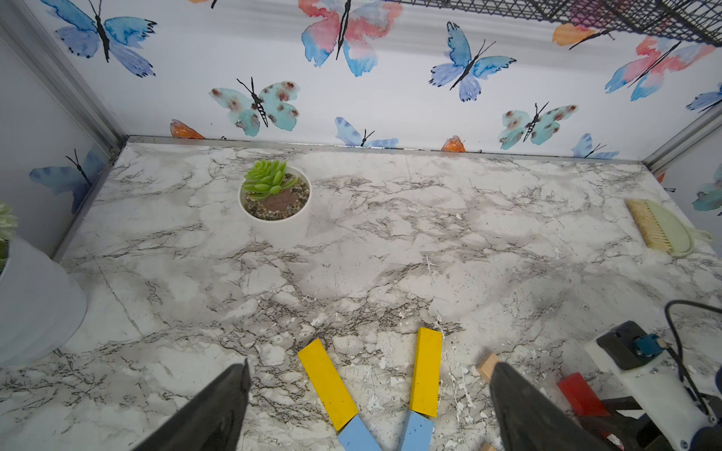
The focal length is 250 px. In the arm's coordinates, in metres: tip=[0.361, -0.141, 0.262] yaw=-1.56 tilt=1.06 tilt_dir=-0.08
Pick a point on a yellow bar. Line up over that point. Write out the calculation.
Yellow bar: at (342, 409)
Where the gripper would land: (333, 396)
Error right in the picture ≈ 0.011 m
Error up in the picture ≈ -0.011 m
Picture right, in the arm's axes = (cos(yaw), sin(yaw)) = (cos(-1.56), sin(-1.56)) = (0.011, -1.000)
Picture up, in the arm's axes = (-sin(yaw), cos(yaw)) = (1.000, 0.011)
Move = error right × picture right + error up × picture up = 0.011 × (0.011, -1.000) + (-0.011) × (1.000, 0.011) = (-0.011, -0.011) m
Goal = tip + move = (0.361, -0.141) + (-0.011, -0.011) = (0.350, -0.152) m
Length of the move = √((-0.011)² + (-0.011)²) = 0.016 m
Lined up to begin with (within 0.02 m)? 0.016 < 0.02, so yes
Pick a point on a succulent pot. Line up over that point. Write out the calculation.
Succulent pot: at (284, 232)
Where the gripper would land: (333, 396)
Error right in the picture ≈ -0.077 m
Error up in the picture ≈ 0.174 m
Picture right, in the arm's axes = (cos(yaw), sin(yaw)) = (cos(-1.56), sin(-1.56)) = (0.011, -1.000)
Picture up, in the arm's axes = (-sin(yaw), cos(yaw)) = (1.000, 0.011)
Move = error right × picture right + error up × picture up = -0.077 × (0.011, -1.000) + 0.174 × (1.000, 0.011) = (0.173, 0.079) m
Goal = tip + move = (0.361, -0.141) + (0.173, 0.079) = (0.534, -0.062) m
Length of the move = √(0.173² + 0.079²) = 0.190 m
Lined up to begin with (within 0.02 m)? 0.190 ≥ 0.02, so no
